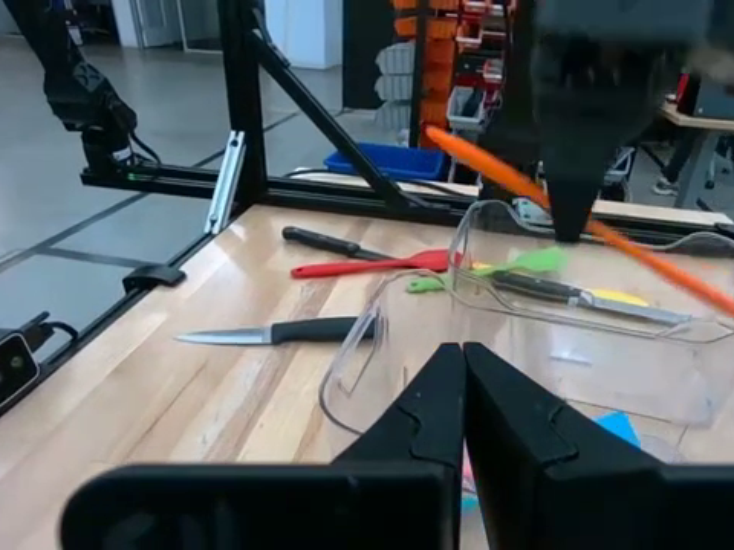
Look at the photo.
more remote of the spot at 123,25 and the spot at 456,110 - the spot at 123,25
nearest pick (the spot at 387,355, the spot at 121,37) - the spot at 387,355
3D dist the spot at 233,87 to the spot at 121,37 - 5.7 metres
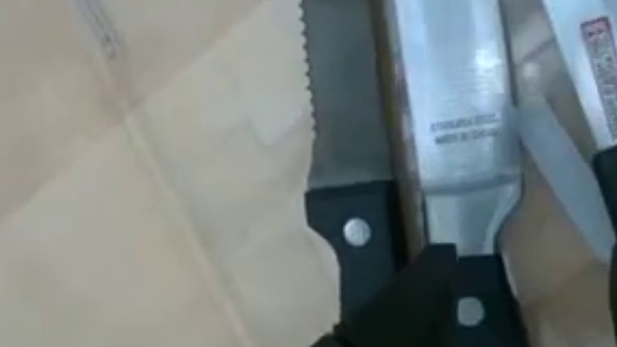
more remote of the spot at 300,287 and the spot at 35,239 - the spot at 35,239
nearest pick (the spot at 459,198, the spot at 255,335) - the spot at 459,198
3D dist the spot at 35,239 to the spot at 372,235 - 0.1 metres
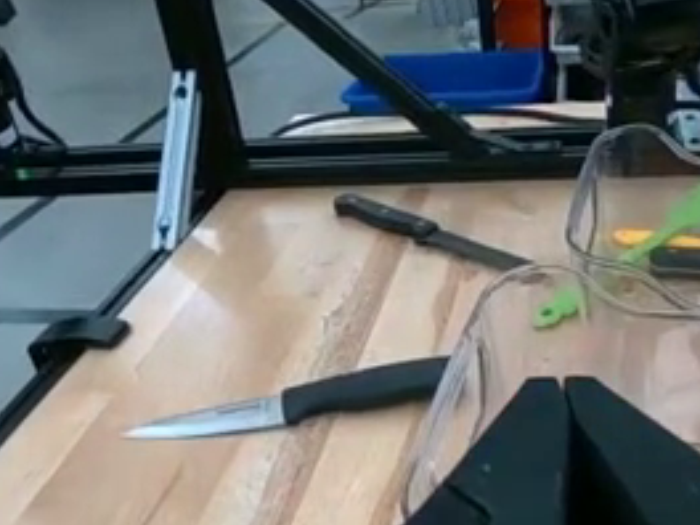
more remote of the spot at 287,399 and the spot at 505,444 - the spot at 287,399
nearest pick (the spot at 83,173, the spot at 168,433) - the spot at 168,433
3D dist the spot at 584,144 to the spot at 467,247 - 0.2 metres
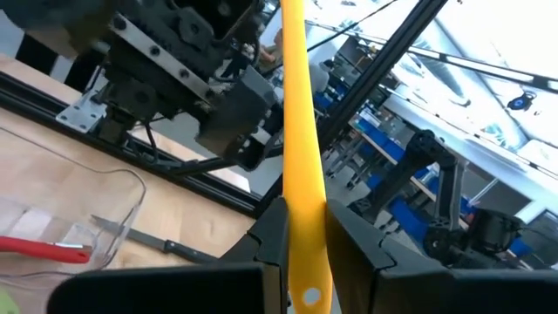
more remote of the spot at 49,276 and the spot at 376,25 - the spot at 376,25
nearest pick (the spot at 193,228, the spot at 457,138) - the spot at 193,228
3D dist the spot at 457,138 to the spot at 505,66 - 1.3 metres
